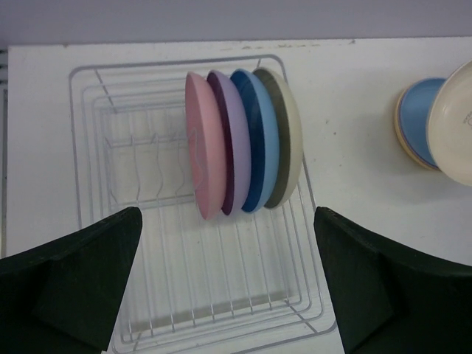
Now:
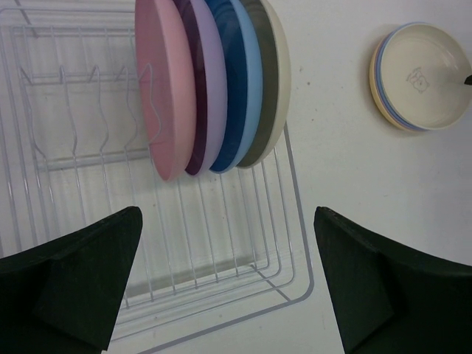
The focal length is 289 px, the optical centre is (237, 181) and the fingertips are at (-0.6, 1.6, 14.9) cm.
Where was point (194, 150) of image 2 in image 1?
[227, 192]
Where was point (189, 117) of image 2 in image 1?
[220, 167]
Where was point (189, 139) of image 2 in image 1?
[221, 183]
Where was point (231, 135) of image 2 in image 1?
[258, 181]
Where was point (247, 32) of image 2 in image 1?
[262, 99]
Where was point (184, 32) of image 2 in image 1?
[215, 103]
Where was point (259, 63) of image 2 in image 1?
[274, 123]
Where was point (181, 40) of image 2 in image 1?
[213, 110]
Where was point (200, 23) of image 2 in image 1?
[226, 96]
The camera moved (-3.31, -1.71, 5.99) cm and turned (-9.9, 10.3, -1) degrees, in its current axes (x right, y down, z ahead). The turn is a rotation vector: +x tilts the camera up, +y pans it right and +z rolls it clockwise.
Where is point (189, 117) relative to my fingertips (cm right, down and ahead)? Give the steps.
In image 1: (220, 167)
Lens distortion: small
Without the rotation = (220, 167) rotated by (9.9, -10.3, 1) degrees = (166, 114)
Shift in x = 166 - 189 = -23 px
Pixels from centre = 166 - 237 = -71 px
Depth = (focal length * move right - pixels from centre * move ahead) / shift = (289 * (-3.31) - (-71) * 5.99) / (-23) = (-956.59 - (-425.29)) / (-23) = -531.3 / (-23) = 23.1 cm
Right of the camera = (x - centre x) * depth / focal length = (189 - 237) * 23.1 / 289 = -3.8 cm
Down from the camera = (y - centre y) * depth / focal length = (117 - 181) * 23.1 / 289 = -5.1 cm
From the fingertips = (right, down, depth) - fingertips = (-3.8, -5.1, 23.1) - (-0.6, 1.6, 14.9) = (-3.2, -6.7, 8.2) cm
Between the fingers? no
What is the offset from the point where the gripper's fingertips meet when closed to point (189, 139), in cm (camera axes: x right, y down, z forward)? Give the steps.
In image 1: (221, 183)
Lens distortion: small
Without the rotation = (221, 183) rotated by (9.9, -10.3, 1) degrees = (167, 131)
Shift in x = 167 - 189 = -22 px
Pixels from centre = 167 - 237 = -70 px
Depth = (focal length * move right - pixels from centre * move ahead) / shift = (289 * (-3.31) - (-70) * 5.99) / (-22) = (-956.59 - (-419.3)) / (-22) = -537.29 / (-22) = 24.4 cm
Right of the camera = (x - centre x) * depth / focal length = (189 - 237) * 24.4 / 289 = -4.1 cm
Down from the camera = (y - centre y) * depth / focal length = (139 - 181) * 24.4 / 289 = -3.5 cm
From the fingertips = (right, down, depth) - fingertips = (-4.1, -3.5, 24.4) - (-0.6, 1.6, 14.9) = (-3.5, -5.1, 9.5) cm
Between the fingers? no
